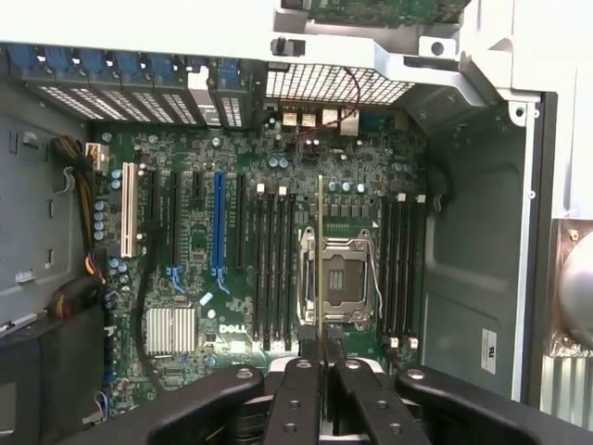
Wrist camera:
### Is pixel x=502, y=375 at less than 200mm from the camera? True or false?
false

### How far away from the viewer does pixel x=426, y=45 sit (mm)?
It's 228mm away.

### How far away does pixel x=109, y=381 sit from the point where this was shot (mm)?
342mm or so.

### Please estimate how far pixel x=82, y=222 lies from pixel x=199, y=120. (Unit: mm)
Around 140mm, point to point.

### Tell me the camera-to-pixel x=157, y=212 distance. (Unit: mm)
About 342mm from the camera.

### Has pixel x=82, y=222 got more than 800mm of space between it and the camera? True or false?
false

